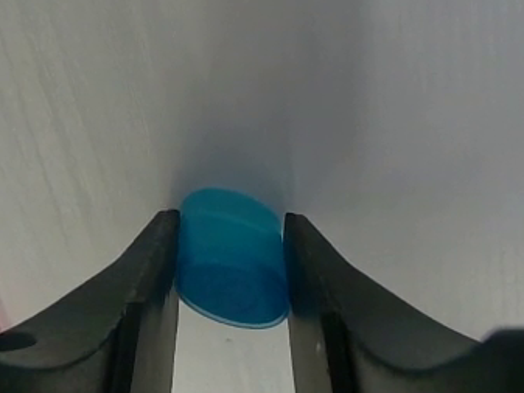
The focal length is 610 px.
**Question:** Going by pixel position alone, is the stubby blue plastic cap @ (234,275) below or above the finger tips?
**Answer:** Below.

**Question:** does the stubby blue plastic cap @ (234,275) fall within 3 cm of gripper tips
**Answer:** Yes.

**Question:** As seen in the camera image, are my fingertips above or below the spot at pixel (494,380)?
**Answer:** Above.

